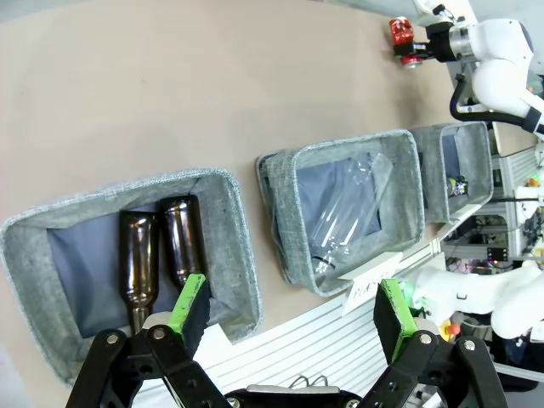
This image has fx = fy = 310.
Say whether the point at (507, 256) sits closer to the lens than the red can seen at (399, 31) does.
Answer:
No.
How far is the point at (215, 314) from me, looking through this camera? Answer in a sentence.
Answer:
As far as I can tell, the point at (215, 314) is 42.5 cm from the camera.
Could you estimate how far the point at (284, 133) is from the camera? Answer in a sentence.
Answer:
The point at (284, 133) is at a depth of 51.4 cm.
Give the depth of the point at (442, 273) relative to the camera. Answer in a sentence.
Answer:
From the lens, the point at (442, 273) is about 83.7 cm away.
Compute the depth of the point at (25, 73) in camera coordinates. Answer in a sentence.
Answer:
Relative to the camera, the point at (25, 73) sits at a depth of 31.6 cm.
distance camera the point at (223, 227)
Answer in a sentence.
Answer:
The distance between the lens and the point at (223, 227) is 39.7 cm.
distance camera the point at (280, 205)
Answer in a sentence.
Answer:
The range from the camera to the point at (280, 205) is 43.9 cm.
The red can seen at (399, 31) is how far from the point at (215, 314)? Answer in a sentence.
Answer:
Measured point to point, the point at (215, 314) and the red can seen at (399, 31) are 74.2 cm apart.
